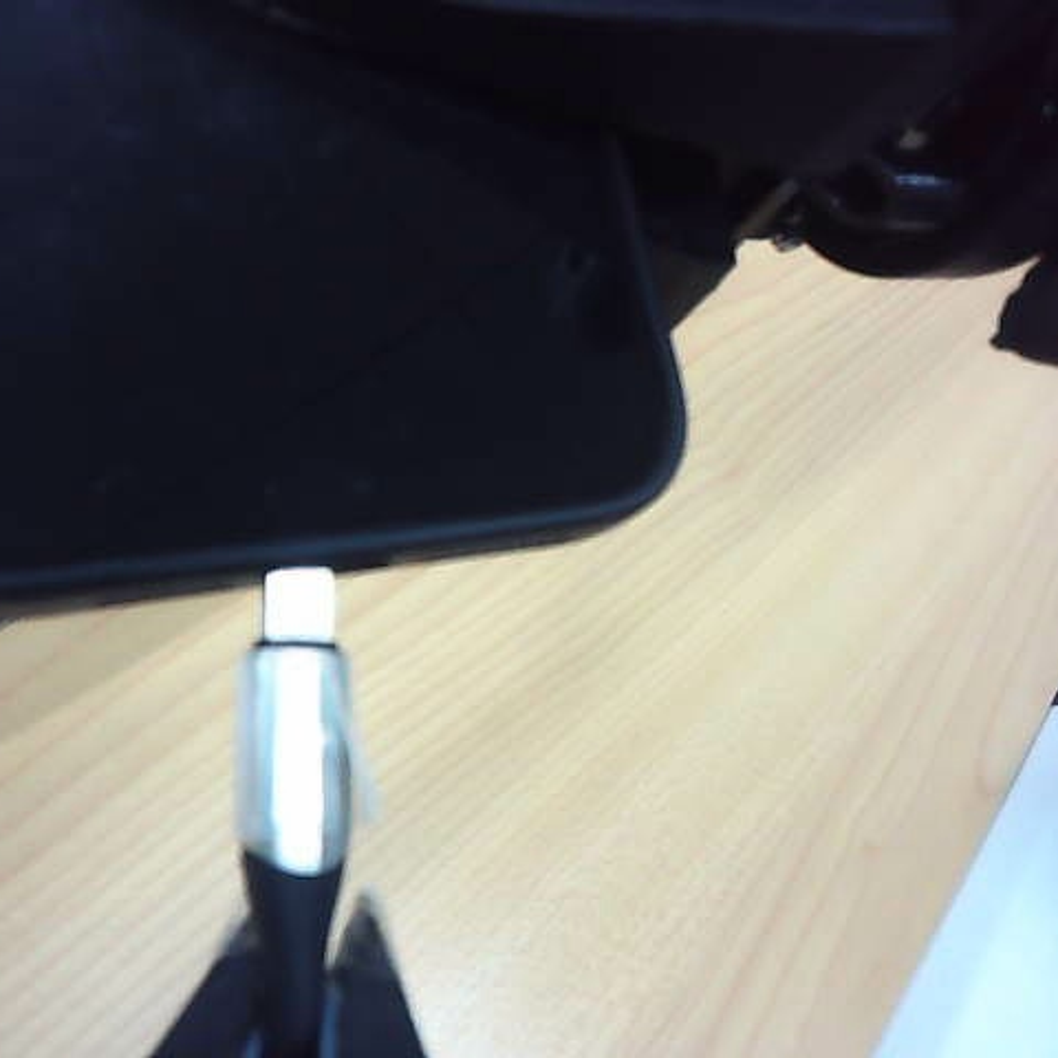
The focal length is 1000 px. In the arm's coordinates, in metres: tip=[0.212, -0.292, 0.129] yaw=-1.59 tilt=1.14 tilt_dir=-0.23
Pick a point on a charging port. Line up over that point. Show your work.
Charging port: at (303, 556)
Where the gripper would land: (95, 1042)
Error right in the picture ≈ -0.011 m, ignoring height (the point only appears right of the landing spot because of the viewpoint)
Error up in the picture ≈ 0.025 m
Picture right, in the arm's axes = (cos(yaw), sin(yaw)) = (cos(-1.59), sin(-1.59)) = (-0.019, -1.000)
Picture up, in the arm's axes = (-sin(yaw), cos(yaw)) = (1.000, -0.019)
Move = error right × picture right + error up × picture up = -0.011 × (-0.019, -1.000) + 0.025 × (1.000, -0.019) = (0.025, 0.011) m
Target = tip + move = (0.212, -0.292) + (0.025, 0.011) = (0.237, -0.281) m
Length of the move = √(0.025² + 0.011²) = 0.027 m
Lined up before moving (within 0.02 m)? 0.027 ≥ 0.02, so no
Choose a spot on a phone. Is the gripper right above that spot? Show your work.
Phone: at (236, 274)
Where the gripper would land: (95, 1042)
Error right in the picture ≈ -0.023 m, ignoring height (the point only appears right of the landing spot because of the viewpoint)
Error up in the picture ≈ 0.050 m
Picture right, in the arm's axes = (cos(yaw), sin(yaw)) = (cos(-1.59), sin(-1.59)) = (-0.019, -1.000)
Picture up, in the arm's axes = (-sin(yaw), cos(yaw)) = (1.000, -0.019)
Move = error right × picture right + error up × picture up = -0.023 × (-0.019, -1.000) + 0.050 × (1.000, -0.019) = (0.050, 0.022) m
Target = tip + move = (0.212, -0.292) + (0.050, 0.022) = (0.262, -0.270) m
Length of the move = √(0.050² + 0.022²) = 0.055 m
Lined up (within 0.02 m)? 0.055 ≥ 0.02, so no
